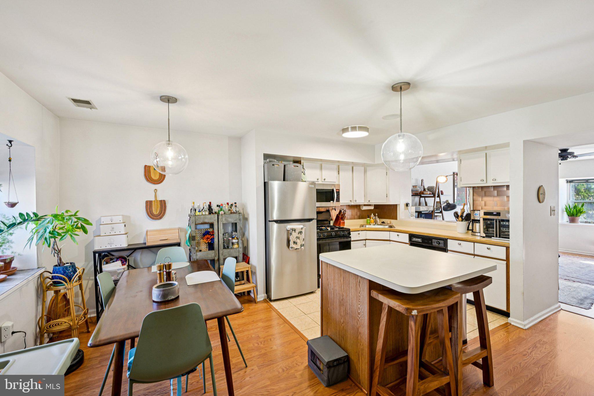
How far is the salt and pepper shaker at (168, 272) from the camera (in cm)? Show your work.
Endpoints: (167, 262), (169, 281)
Actual size ≈ 15.2 cm
Apparent size = √((169 − 167)² + (281 − 262)²) = 19 px
Focal length ≈ 250 px
Depth = focal length × actual size ÷ apparent size = 250 × 15.2 ÷ 19 = 200.0 cm
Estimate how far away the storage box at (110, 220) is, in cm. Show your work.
Endpoints: (100, 220), (123, 218)
Actual size ≈ 29.0 cm
Apparent size = √((123 − 100)² + (220 − 218)²) = 23 px
Depth = focal length × actual size ÷ apparent size = 250 × 29.0 ÷ 23 = 315.2 cm
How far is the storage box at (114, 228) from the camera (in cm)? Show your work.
Endpoints: (99, 229), (125, 228)
Actual size ≈ 32.3 cm
Apparent size = √((125 − 99)² + (229 − 228)²) = 26 px
Depth = focal length × actual size ÷ apparent size = 250 × 32.3 ÷ 26 = 310.6 cm
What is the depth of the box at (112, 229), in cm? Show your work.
Endpoints: (99, 230), (125, 228)
Actual size ≈ 32.5 cm
Apparent size = √((125 − 99)² + (230 − 228)²) = 26 px
Depth = focal length × actual size ÷ apparent size = 250 × 32.5 ÷ 26 = 312.5 cm
